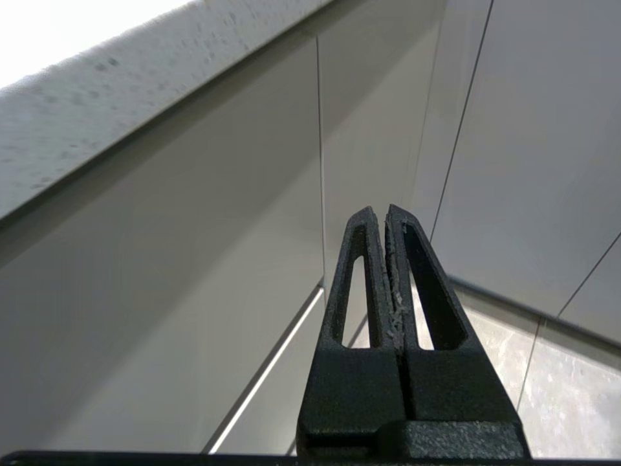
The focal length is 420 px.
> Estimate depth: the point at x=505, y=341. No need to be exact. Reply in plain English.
The depth is 990 mm.
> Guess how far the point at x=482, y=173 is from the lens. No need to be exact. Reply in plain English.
Close to 765 mm.
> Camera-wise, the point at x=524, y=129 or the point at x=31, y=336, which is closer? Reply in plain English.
Pretty sure it's the point at x=31, y=336.
